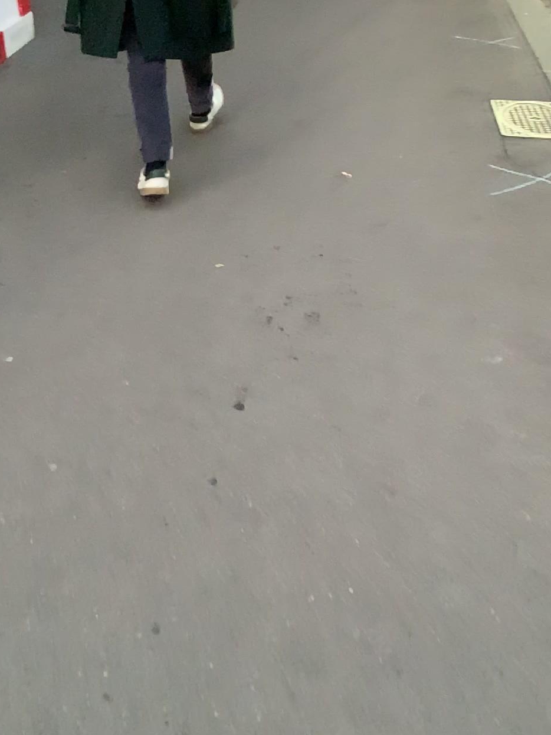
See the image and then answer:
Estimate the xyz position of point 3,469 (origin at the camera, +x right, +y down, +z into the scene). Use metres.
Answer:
(-0.60, 0.22, 2.12)

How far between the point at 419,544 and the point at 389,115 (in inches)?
111

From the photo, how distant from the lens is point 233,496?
2.05 meters

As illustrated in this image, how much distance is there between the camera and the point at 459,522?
6.47 ft

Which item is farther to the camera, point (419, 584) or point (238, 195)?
point (238, 195)

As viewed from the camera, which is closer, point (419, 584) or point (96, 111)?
point (419, 584)

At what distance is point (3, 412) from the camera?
7.56ft

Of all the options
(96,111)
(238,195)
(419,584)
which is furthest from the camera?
(96,111)

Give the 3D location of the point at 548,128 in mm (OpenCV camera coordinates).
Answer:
(1219, -1065, 4101)

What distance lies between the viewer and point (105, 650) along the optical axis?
66.9 inches

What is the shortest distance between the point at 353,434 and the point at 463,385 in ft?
1.19

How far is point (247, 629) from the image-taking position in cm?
174

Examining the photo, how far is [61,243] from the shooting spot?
3122 millimetres

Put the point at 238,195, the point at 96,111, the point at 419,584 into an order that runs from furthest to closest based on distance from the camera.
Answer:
the point at 96,111 > the point at 238,195 > the point at 419,584

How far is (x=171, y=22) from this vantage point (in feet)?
10.6

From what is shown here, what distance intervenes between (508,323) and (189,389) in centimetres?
94

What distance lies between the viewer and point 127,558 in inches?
74.4

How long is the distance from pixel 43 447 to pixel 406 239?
1494mm

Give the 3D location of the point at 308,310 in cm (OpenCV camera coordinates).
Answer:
(10, -17, 273)

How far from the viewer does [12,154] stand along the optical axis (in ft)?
12.6

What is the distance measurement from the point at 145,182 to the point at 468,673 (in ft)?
7.10

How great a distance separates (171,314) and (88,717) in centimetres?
134
